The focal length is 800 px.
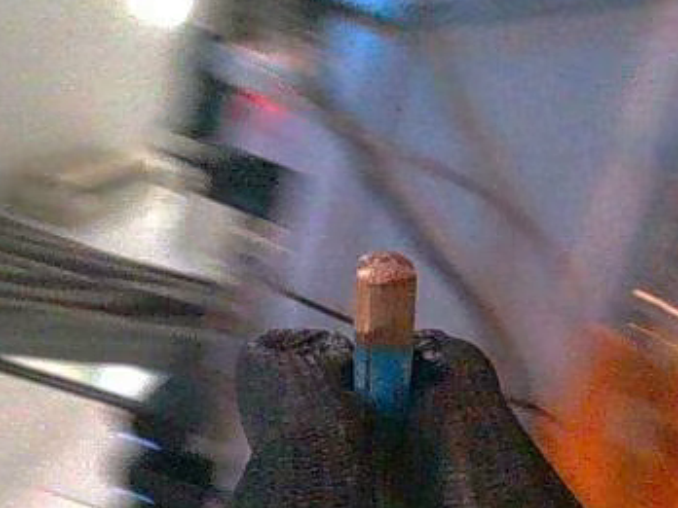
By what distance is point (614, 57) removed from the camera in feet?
1.625

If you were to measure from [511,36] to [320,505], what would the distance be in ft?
1.542

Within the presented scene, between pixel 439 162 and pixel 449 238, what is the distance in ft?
0.165

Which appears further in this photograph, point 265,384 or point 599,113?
point 599,113

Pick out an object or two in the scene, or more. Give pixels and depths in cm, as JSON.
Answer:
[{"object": "thin stick", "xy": [382, 314], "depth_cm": 9.0}]

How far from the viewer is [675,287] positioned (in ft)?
1.549

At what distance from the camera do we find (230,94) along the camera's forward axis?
58.1 cm

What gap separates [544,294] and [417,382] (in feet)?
1.496

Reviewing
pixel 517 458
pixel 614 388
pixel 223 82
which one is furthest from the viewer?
pixel 223 82

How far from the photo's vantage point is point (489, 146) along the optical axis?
1.676ft

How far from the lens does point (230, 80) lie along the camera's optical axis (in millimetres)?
547

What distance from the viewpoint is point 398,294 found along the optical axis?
0.090m

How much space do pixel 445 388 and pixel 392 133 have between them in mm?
435

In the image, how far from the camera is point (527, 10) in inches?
19.33

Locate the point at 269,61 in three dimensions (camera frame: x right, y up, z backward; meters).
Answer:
(-0.047, 0.127, -0.535)

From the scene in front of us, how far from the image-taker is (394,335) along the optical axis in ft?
0.295

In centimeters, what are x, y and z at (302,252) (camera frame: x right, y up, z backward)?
(-2.5, 0.0, -53.7)

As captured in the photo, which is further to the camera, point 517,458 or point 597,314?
point 597,314
